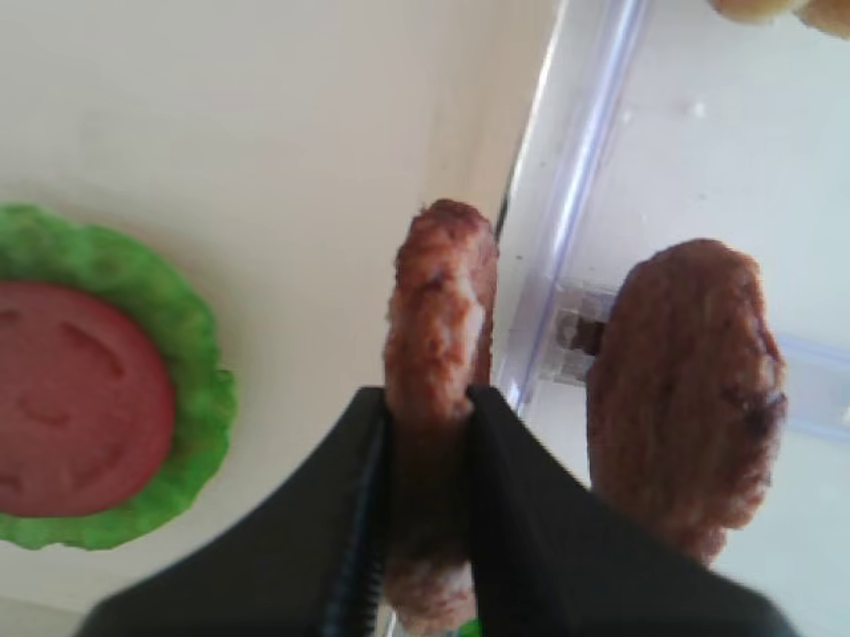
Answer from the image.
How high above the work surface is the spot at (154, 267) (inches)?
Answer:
It's 0.8 in up.
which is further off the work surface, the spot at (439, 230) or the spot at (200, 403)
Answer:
The spot at (439, 230) is higher.
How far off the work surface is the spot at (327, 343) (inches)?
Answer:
Its height is 0.0 in.
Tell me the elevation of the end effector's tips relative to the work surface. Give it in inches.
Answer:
The tips are 4.2 in up.
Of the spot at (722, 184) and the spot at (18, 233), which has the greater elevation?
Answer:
The spot at (18, 233) is higher.
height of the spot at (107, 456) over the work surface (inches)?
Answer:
It's 1.2 in up.
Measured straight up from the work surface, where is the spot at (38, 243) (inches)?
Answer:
It's 0.9 in up.
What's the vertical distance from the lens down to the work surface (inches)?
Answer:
The camera is at 8.6 in.
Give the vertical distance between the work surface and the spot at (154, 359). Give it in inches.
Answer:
It's 1.1 in up.
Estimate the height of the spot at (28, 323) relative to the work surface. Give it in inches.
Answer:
Its height is 1.2 in.
